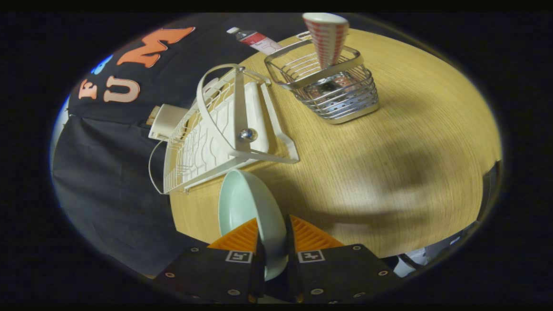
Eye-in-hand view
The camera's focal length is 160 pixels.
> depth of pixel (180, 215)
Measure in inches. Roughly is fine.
19 inches
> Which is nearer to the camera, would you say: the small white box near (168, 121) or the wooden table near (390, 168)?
the wooden table
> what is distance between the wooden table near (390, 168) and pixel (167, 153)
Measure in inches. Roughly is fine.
22 inches
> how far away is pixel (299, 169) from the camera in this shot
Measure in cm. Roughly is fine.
21 centimetres
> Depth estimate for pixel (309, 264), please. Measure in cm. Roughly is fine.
6 centimetres
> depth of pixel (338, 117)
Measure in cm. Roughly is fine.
17 centimetres
